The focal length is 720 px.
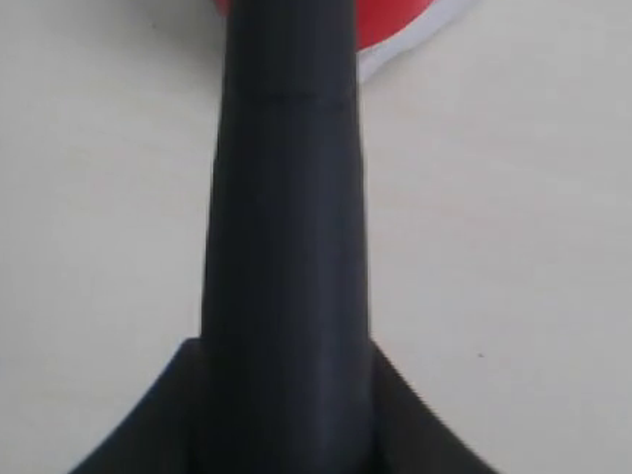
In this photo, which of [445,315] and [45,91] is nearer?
[445,315]

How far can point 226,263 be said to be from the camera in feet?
0.286

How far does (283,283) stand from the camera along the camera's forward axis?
84 mm

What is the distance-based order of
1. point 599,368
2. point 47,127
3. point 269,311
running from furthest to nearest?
point 47,127 → point 599,368 → point 269,311

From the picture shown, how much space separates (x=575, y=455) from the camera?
0.824ft

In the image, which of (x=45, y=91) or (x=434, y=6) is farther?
(x=45, y=91)

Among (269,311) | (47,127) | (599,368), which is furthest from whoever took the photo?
(47,127)

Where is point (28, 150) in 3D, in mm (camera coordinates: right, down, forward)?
(-121, -36, 296)

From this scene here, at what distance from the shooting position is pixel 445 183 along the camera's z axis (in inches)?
10.55

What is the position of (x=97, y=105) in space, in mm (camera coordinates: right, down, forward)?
(-91, -55, 293)

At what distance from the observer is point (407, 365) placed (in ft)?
0.860

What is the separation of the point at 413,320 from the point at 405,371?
18 mm

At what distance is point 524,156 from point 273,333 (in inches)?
7.98

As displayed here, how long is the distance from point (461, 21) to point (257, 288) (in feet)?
0.715

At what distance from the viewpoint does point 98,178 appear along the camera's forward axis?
0.289 m

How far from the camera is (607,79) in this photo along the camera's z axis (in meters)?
0.263

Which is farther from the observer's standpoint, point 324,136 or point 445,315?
point 445,315

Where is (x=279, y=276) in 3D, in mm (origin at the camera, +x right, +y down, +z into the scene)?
(-4, 5, 84)

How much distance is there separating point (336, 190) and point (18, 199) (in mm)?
240

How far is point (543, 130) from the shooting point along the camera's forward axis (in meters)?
0.265

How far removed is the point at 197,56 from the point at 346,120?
20.9cm

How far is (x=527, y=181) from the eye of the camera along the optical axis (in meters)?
0.264

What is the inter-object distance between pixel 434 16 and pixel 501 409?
14.0 cm
